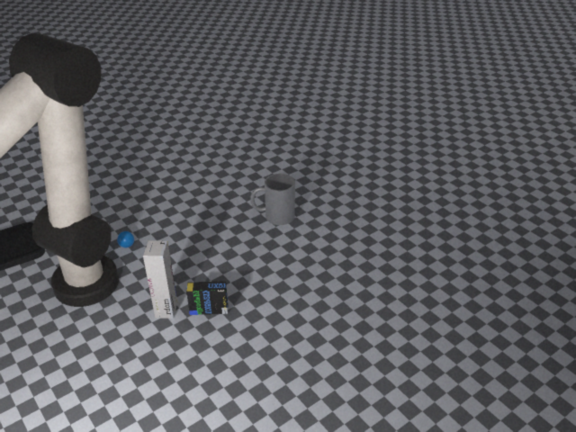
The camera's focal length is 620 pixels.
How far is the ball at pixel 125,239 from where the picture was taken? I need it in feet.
4.8
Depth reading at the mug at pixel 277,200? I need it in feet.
5.0
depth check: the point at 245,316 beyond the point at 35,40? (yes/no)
Yes.
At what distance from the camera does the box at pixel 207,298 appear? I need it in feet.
4.2
